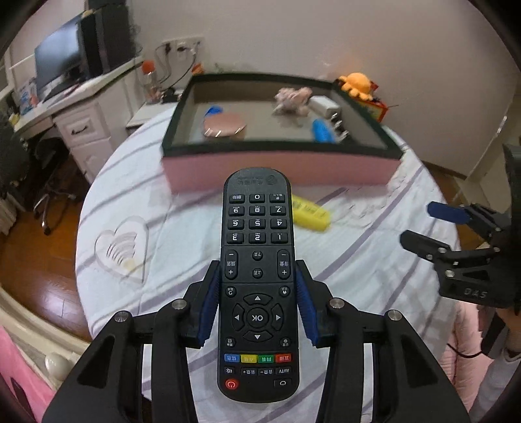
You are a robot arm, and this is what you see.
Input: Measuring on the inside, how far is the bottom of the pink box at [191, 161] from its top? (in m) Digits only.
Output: 0.051
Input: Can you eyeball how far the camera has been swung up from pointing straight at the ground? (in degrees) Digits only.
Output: 36
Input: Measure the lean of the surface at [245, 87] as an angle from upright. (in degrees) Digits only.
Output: 16
